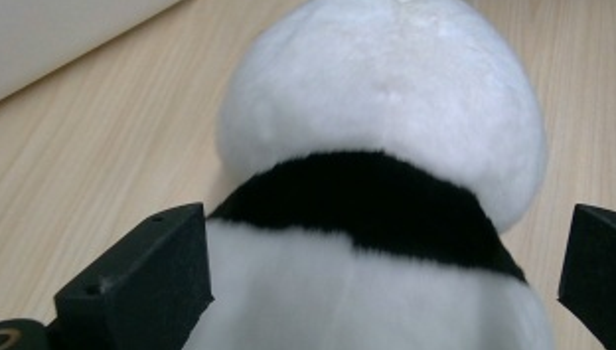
From where this photo was taken, how far away is the panda plush at (374, 157)?
about 0.128 m

Depth reading at pixel (186, 87)?
about 0.291 m

Camera-to-pixel (297, 263) range?
about 0.114 m

How far does pixel (166, 165) lie from the point of view of this shot?
about 0.269 m

How long would a straight line from the panda plush at (374, 157) to pixel (214, 119) be?
about 0.173 m

What's the range from the camera to pixel (395, 256)?
about 0.111 m

Which is further into the scene, pixel (214, 119) or pixel (453, 234)?
pixel (214, 119)

